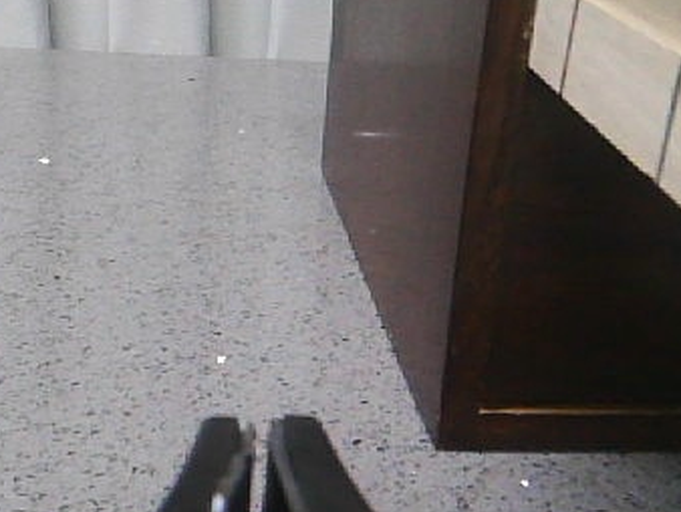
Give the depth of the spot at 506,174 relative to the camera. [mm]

Roughly 263mm

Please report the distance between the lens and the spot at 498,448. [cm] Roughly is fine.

Roughly 30cm

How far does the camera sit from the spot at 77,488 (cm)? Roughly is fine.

Roughly 27cm

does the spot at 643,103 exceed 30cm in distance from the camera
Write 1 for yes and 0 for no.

0

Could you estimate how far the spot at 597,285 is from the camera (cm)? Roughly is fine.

Roughly 28cm

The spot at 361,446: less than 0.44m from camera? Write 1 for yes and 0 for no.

1

